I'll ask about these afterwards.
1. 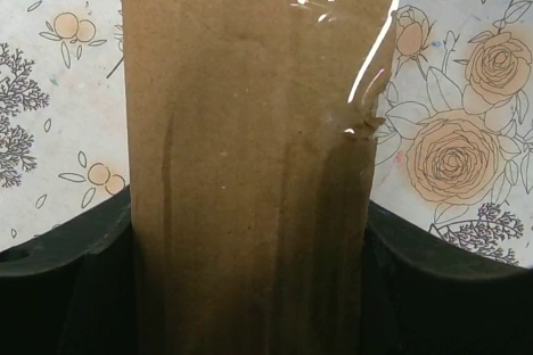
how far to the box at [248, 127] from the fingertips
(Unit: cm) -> 6.9
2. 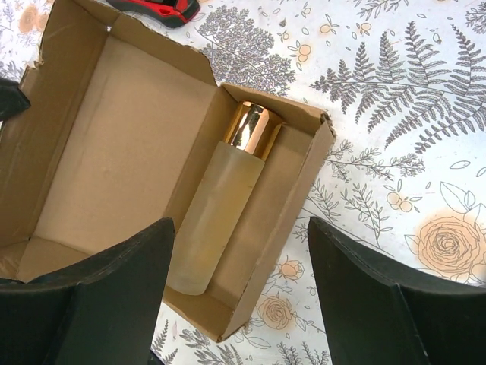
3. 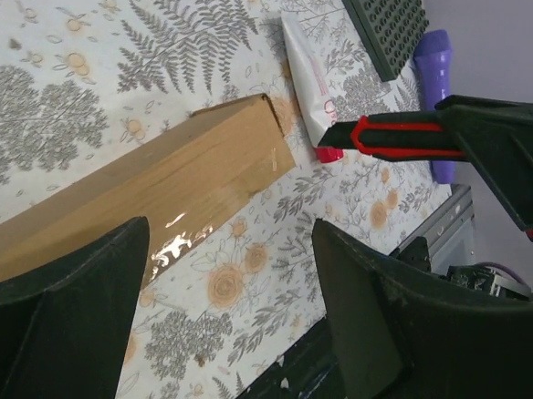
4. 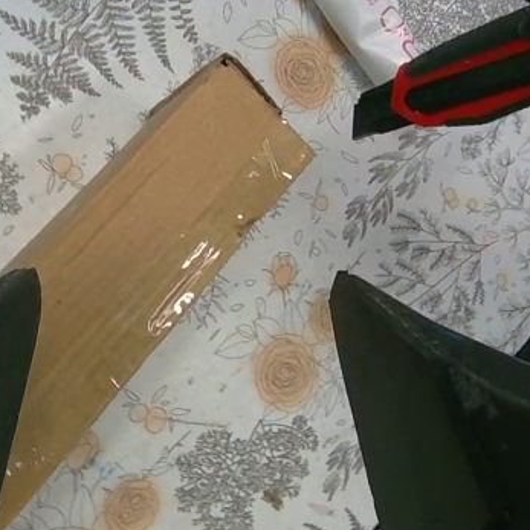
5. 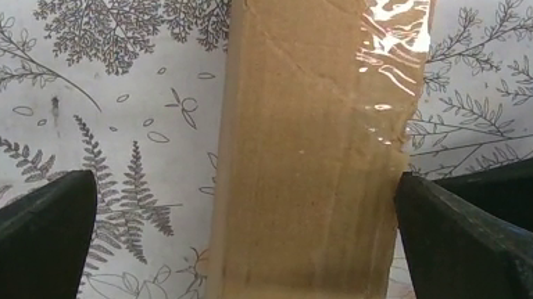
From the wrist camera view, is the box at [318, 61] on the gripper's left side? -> no
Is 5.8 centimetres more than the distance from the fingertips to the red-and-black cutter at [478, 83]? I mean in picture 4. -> no
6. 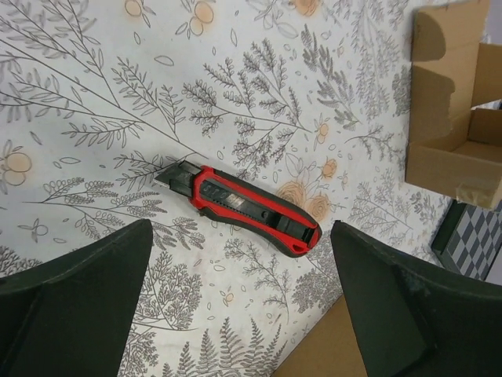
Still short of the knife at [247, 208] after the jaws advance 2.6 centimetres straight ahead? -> yes
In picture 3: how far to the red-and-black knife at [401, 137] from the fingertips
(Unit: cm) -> 14.0
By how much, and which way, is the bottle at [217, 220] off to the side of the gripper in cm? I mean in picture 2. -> left 2.0
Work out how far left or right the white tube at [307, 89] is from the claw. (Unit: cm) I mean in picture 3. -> right 7.5
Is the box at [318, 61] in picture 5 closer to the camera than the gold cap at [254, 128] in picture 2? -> yes
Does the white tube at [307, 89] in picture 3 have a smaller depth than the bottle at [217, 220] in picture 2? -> no
